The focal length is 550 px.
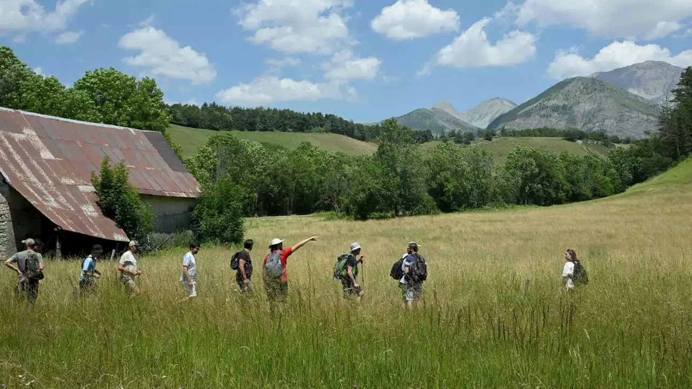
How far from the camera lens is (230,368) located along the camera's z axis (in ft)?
15.3

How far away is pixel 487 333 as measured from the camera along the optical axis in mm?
5433

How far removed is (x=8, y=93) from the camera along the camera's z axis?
40.8 m

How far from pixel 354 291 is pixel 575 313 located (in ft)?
9.28

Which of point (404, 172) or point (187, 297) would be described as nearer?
point (187, 297)

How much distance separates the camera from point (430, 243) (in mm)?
25781

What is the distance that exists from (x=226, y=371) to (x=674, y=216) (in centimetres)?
3729

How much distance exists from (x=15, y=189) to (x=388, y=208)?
136 feet

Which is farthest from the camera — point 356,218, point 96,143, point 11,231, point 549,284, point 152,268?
point 356,218

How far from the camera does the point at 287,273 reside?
518 inches

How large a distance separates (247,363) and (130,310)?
261cm

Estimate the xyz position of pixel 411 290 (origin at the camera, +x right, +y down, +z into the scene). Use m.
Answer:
(1.04, 1.54, 8.77)

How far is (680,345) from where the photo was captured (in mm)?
5008

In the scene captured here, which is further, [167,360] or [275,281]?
[275,281]

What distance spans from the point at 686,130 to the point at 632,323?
73.8 m

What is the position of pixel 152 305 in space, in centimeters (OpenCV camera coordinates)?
(-238, 136, 675)

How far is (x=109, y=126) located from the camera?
1099 inches

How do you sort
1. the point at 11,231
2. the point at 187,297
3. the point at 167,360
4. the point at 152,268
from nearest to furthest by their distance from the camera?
the point at 167,360 → the point at 187,297 → the point at 152,268 → the point at 11,231

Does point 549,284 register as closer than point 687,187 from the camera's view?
Yes

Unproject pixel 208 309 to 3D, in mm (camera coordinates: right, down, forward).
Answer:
(-1611, 1344, 6430)

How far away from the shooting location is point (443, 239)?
28234 millimetres

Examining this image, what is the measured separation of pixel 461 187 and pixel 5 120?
6151 cm

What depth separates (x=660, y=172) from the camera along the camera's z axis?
75.1 m
